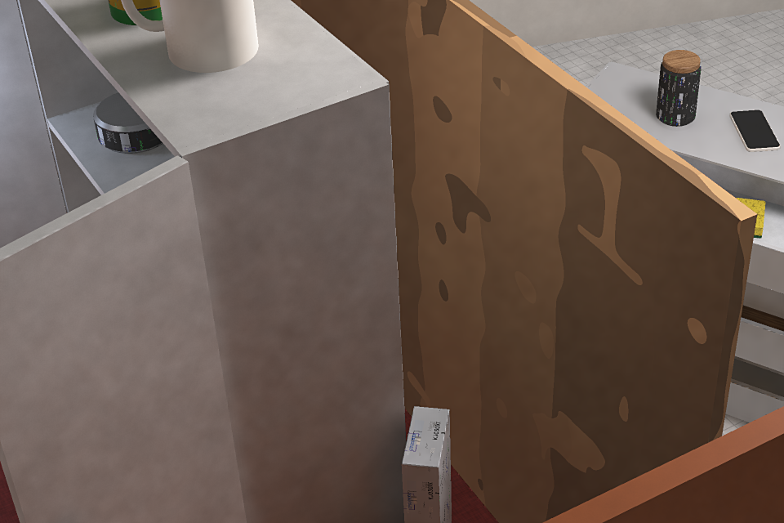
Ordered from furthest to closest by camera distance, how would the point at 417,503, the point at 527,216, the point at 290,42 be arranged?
the point at 527,216 → the point at 417,503 → the point at 290,42

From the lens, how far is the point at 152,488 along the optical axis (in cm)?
125.2

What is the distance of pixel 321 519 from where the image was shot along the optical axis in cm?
146.0

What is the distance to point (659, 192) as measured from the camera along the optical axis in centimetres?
139.6

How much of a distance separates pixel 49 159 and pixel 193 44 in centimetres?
44.2

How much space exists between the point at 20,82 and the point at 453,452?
986mm

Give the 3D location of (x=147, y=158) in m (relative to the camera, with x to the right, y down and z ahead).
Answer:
(-0.266, -0.112, 1.463)

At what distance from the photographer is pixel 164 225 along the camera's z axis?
111.8 cm

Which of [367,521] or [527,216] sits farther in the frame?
[527,216]

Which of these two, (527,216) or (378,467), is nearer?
(378,467)

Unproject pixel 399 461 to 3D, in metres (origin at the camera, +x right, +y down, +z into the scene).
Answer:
(0.009, 0.220, 1.478)

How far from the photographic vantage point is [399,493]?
4.950ft

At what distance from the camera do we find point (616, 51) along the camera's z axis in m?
4.206

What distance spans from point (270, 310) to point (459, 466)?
0.986 metres

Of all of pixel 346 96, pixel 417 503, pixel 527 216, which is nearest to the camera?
pixel 346 96

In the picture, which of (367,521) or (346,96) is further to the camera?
(367,521)

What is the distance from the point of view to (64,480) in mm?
1163

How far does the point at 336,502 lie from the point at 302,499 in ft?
0.160

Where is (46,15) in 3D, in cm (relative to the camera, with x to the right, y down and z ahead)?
(-37.7, -26.8, 146.8)

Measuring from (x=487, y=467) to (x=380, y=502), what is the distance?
0.591 metres

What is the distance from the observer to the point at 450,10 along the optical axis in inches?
65.77

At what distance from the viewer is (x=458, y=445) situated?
7.038ft

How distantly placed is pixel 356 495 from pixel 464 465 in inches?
27.66
